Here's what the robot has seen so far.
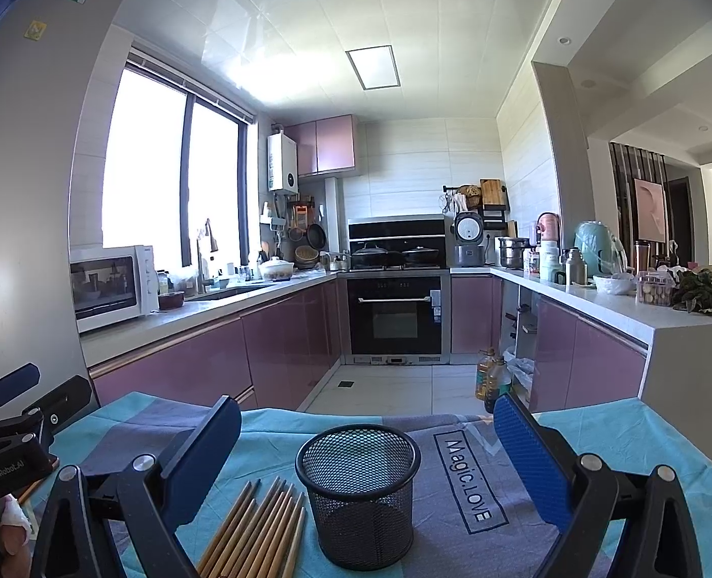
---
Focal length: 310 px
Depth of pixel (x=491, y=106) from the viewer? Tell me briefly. The depth of pixel (x=491, y=106) is 2.20 meters.
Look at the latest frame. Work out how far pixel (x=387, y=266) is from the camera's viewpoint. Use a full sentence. The distance from the camera to pixel (x=387, y=266) comes out to 2.51 meters.
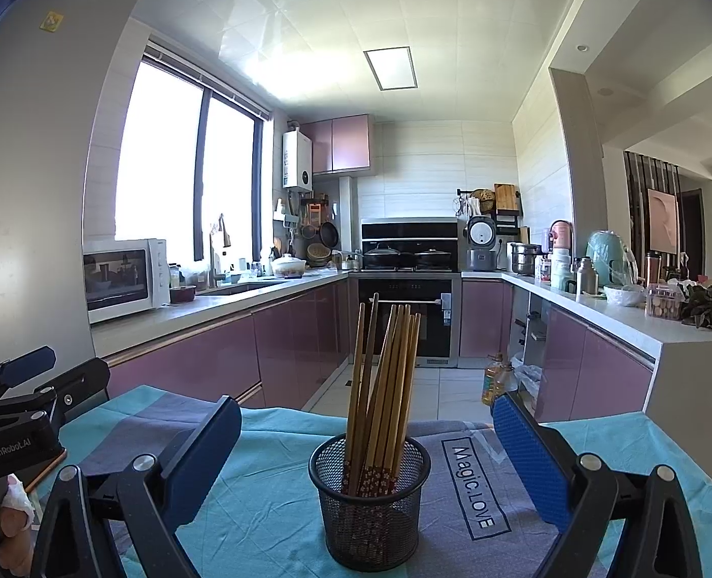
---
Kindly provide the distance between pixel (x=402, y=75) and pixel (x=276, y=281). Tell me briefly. The straight-line distance between pixel (x=402, y=75) and pixel (x=276, y=281) is 1.67 meters.
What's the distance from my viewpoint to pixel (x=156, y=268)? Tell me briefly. Pixel (x=156, y=268) is at a depth of 0.89 meters.
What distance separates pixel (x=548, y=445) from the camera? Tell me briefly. The camera sees pixel (x=548, y=445) at a depth of 0.06 meters.
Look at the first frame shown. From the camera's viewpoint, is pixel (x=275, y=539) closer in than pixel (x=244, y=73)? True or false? true
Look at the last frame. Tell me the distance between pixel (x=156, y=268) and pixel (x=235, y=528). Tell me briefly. distance from pixel (x=156, y=268) to pixel (x=235, y=528) is roughly 0.94 meters
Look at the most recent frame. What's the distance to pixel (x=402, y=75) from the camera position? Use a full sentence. Seen from the camera, pixel (x=402, y=75) lies at a depth of 1.81 meters.
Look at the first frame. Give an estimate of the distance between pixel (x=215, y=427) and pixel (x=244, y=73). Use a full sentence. Pixel (x=244, y=73) lies at a distance from pixel (x=215, y=427) of about 2.27 meters.
